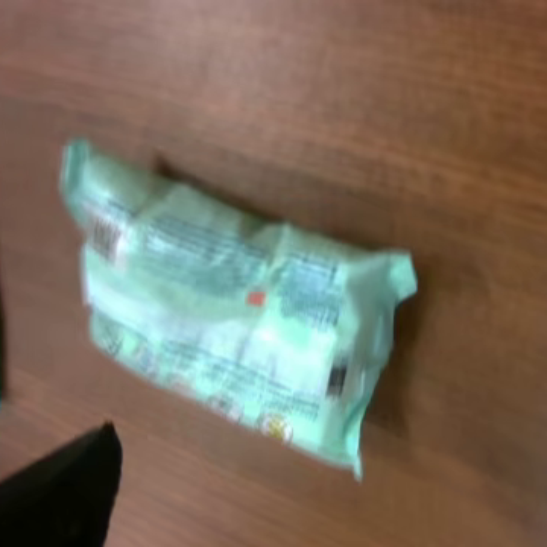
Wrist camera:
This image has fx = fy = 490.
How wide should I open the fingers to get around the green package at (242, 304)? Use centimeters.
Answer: 6.6 cm
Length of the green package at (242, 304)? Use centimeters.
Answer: 10.7 cm
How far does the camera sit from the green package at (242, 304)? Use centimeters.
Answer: 15.2 cm
